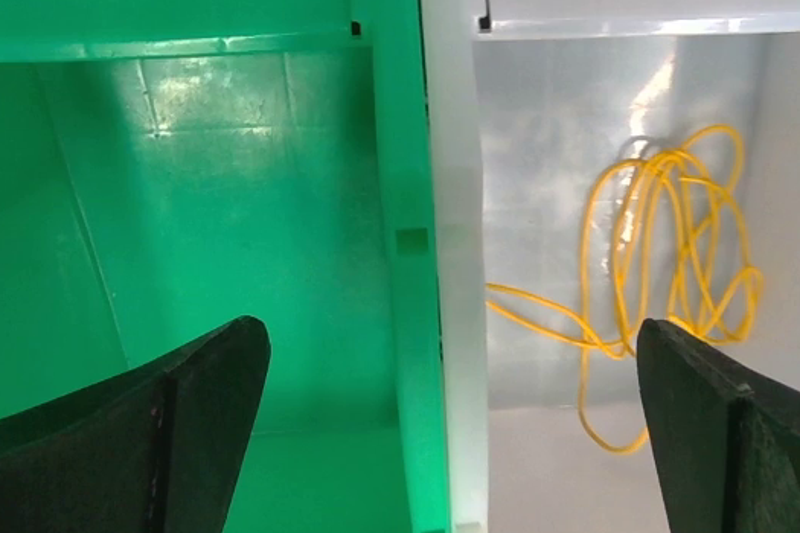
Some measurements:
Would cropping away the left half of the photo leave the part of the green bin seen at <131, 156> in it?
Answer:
no
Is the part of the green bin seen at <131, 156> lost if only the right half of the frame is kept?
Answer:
yes
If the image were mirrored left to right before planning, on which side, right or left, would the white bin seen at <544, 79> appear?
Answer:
left
